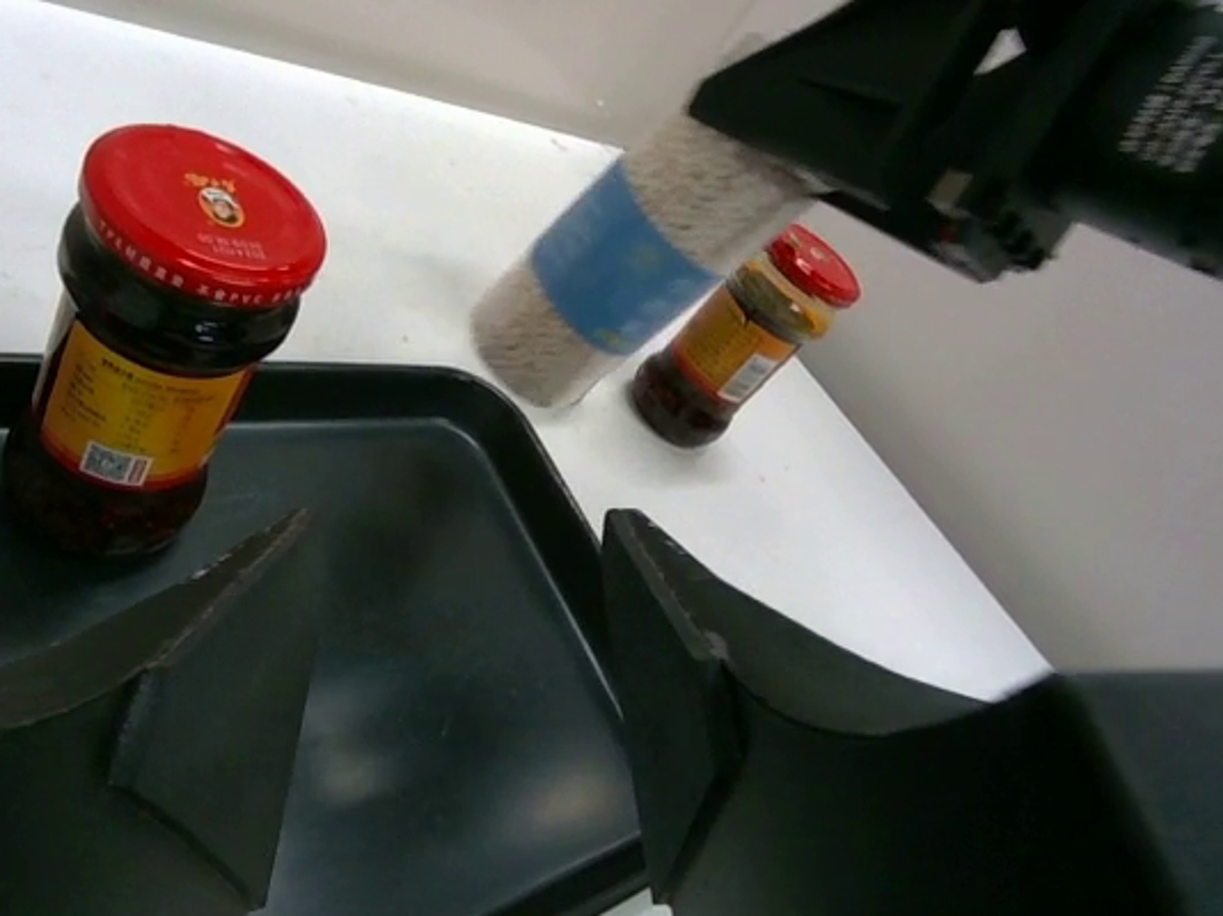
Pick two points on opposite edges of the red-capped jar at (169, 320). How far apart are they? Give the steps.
Real size ~ 13.8 cm
Opposite edges: (100, 553), (223, 143)
Size in the image = sqrt((223 - 100)**2 + (553 - 143)**2) = 428 px
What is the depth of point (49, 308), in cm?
36.5
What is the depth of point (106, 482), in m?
0.273
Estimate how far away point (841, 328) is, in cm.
77.7
